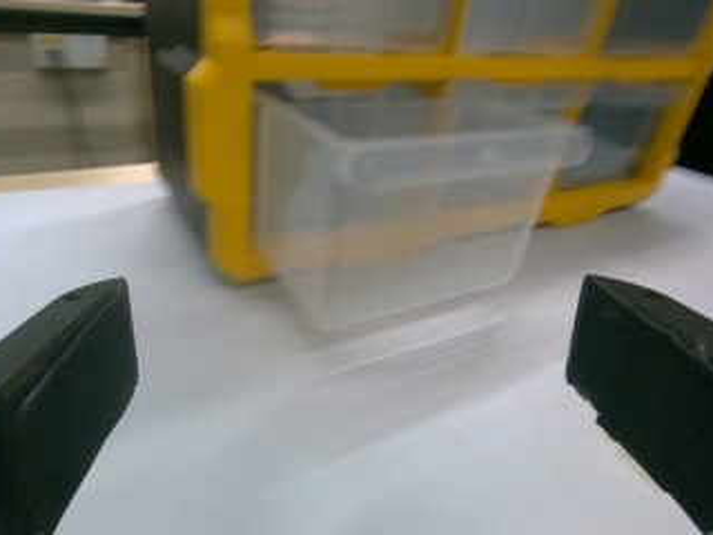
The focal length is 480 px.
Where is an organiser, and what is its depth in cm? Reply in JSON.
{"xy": [402, 174], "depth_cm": 16.1}
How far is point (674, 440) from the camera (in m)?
0.071
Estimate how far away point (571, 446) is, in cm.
18.6
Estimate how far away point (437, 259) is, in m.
0.206
